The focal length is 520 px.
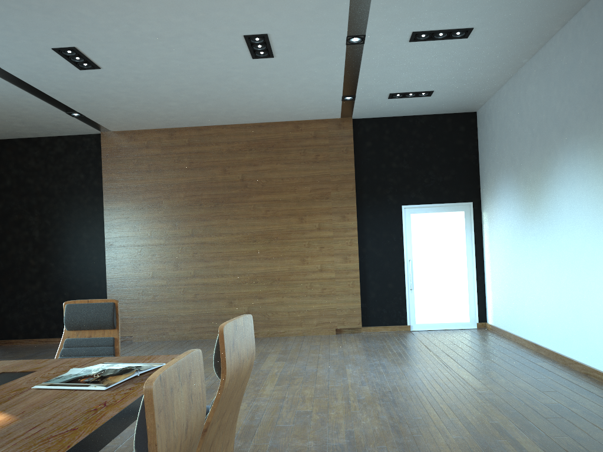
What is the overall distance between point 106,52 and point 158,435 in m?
5.70

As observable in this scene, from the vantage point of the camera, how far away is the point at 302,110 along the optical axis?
27.7 feet

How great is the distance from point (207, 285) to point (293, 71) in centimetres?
408

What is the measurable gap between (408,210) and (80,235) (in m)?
5.80

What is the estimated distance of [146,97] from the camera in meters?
7.40

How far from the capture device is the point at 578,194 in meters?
5.46

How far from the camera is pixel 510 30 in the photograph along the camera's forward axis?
566 cm

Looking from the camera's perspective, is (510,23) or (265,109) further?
(265,109)

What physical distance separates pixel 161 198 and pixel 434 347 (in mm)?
5198

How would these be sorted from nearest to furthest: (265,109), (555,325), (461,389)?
(461,389)
(555,325)
(265,109)

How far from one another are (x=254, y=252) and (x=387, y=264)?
7.57 ft

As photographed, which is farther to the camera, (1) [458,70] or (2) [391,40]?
(1) [458,70]

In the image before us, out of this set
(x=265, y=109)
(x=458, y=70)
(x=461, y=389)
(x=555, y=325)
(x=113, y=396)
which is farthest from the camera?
(x=265, y=109)

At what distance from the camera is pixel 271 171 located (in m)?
9.02

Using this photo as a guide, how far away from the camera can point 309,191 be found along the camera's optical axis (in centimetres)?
899

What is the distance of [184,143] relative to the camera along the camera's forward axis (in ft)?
29.9

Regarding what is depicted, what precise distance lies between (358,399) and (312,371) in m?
1.35

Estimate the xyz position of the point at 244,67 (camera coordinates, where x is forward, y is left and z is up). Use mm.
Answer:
(6430, 708, 2246)

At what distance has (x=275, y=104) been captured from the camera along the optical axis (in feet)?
26.3

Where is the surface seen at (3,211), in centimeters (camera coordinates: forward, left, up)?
(939, 536, 69)

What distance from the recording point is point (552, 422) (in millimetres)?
3993

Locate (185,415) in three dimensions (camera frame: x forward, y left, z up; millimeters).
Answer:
(1237, 274, -393)

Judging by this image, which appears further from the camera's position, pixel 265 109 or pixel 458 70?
pixel 265 109
